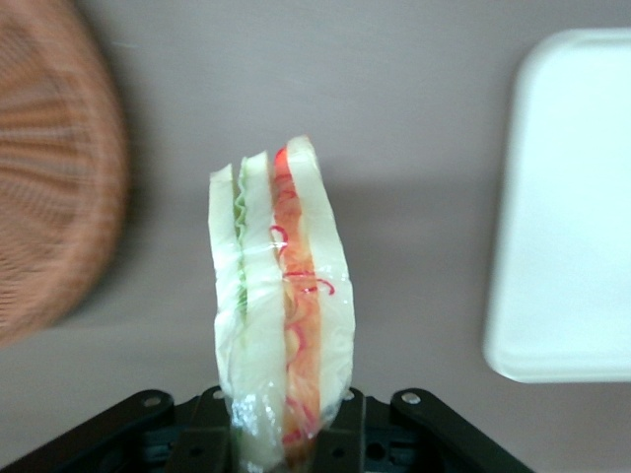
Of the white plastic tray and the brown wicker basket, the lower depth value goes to the brown wicker basket.
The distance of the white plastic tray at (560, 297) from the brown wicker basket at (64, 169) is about 392 mm.
